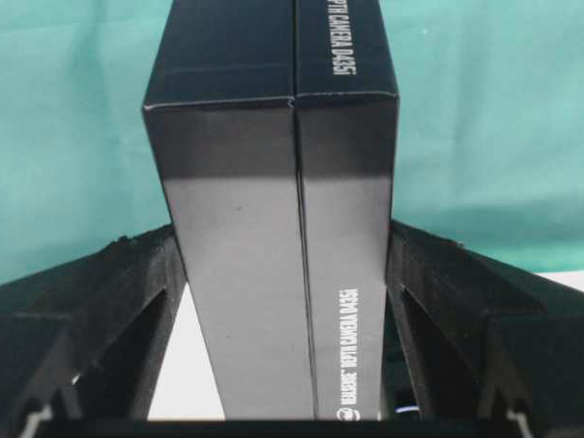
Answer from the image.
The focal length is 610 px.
### Depth of the box at (278, 224) from the viewer?
~138 millimetres.

### Where along the depth axis is pixel (144, 347), counting from the camera?
~134 millimetres.

### In this picture, how far from the camera is pixel (498, 262)?
~124 millimetres.

### What's the camera depth reading for pixel (265, 156)?
~124 millimetres.

### depth from camera for pixel (442, 8)
~429 millimetres.

### I'm checking: pixel (381, 243) further than 300 millimetres from the camera?
No.

